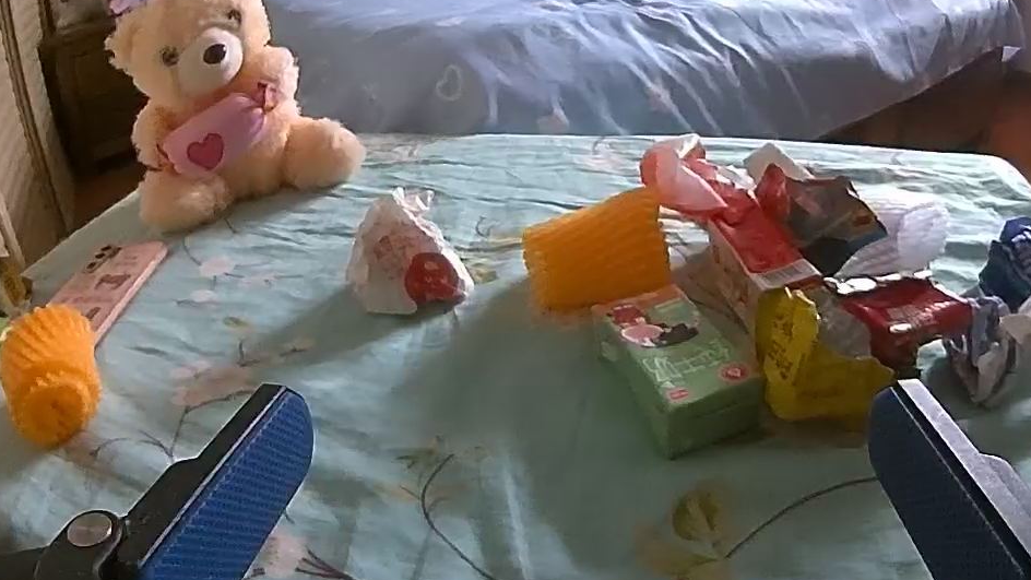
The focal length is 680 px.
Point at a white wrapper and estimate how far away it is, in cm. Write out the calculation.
Pixel: (406, 259)
Edge pixels: (372, 204), (425, 310)
Span in the image = √((425 - 372)² + (310 - 204)²) = 119 px
Physical span ≈ 6.9 cm
Depth = focal length × physical span / span in the image = 680 × 6.9 / 119 = 39.4 cm
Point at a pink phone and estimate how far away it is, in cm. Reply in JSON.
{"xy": [111, 281], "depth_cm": 40.3}
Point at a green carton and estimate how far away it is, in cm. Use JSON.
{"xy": [679, 368], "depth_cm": 29.4}
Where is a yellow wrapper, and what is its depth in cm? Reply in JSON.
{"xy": [800, 368], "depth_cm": 26.4}
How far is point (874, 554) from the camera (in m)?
0.22
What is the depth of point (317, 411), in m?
0.31
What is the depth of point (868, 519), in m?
0.24
